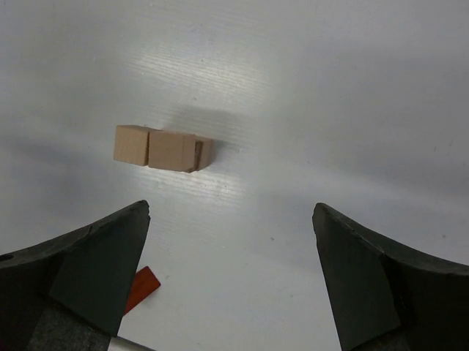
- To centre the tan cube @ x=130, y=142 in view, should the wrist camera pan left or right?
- left
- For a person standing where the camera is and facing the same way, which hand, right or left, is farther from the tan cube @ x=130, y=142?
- right
